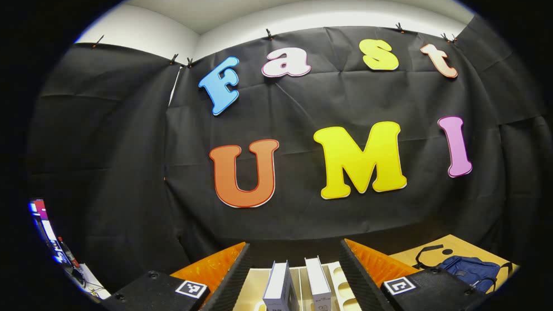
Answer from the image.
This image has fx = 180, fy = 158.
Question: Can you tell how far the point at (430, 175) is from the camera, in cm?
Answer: 46.6 centimeters

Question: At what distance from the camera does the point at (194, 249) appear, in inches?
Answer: 26.5 inches

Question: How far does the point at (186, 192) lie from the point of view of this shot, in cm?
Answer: 69.9 centimeters

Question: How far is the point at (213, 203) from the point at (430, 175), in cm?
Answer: 86.9 centimeters

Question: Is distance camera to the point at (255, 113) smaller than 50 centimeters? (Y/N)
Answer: N

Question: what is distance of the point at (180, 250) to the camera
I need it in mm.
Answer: 649 millimeters

